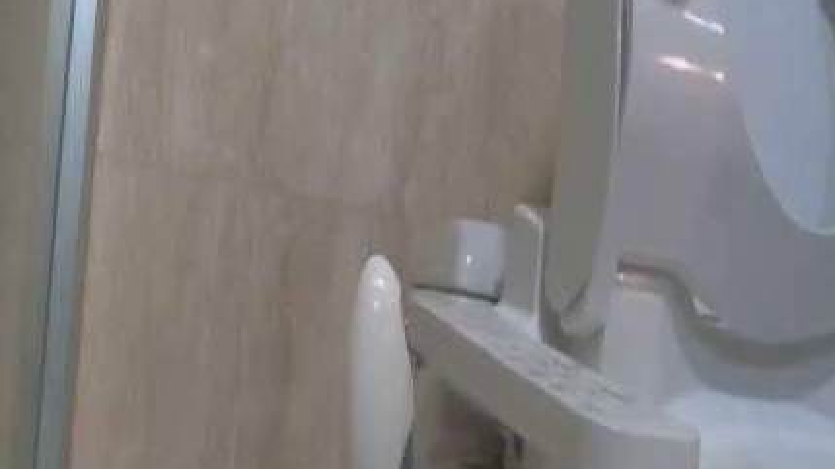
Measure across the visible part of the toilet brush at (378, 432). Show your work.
Actual span ~ 1.8 cm
Opposite edges: (349, 432), (409, 434)
Span in pixels = sqrt((409 - 349)**2 + (434 - 432)**2) = 60 px
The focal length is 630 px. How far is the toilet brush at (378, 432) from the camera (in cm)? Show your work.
Depth = focal length * actual span / span in pixels = 630 * 1.8 / 60 = 18.9 cm
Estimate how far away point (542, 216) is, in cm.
55.8
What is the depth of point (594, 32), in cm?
48.8
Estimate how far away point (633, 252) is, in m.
0.487
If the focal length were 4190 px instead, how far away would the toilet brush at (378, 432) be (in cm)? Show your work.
Depth = focal length * actual span / span in pixels = 4190 * 1.8 / 60 = 125.7 cm
